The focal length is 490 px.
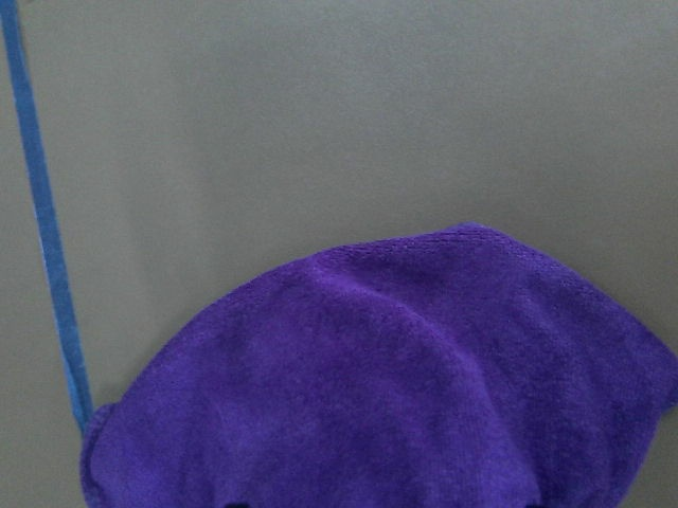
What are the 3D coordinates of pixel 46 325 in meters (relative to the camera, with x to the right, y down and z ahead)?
(-0.131, 0.033, 0.218)

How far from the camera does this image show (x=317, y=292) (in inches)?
7.41

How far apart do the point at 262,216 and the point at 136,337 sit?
0.252ft

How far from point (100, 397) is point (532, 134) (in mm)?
211

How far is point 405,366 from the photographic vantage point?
0.180 m

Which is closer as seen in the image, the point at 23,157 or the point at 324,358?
the point at 324,358

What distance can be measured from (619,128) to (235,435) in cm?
18.9

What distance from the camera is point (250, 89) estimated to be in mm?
203

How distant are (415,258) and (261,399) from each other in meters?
0.082

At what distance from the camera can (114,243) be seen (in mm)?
213

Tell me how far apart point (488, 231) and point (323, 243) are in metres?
0.065

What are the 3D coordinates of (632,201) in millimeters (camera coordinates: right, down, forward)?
(110, -19, 184)

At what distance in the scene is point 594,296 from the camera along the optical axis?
0.173 meters

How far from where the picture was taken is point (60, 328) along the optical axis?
217mm

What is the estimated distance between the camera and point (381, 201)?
0.646 ft

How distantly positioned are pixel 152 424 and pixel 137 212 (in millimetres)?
89

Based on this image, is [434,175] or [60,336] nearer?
[434,175]

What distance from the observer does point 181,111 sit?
0.680ft

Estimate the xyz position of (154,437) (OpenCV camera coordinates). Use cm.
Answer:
(-7.5, 7.5, 19.7)

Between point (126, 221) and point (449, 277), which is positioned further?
point (126, 221)

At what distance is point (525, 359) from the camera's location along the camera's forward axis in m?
0.176
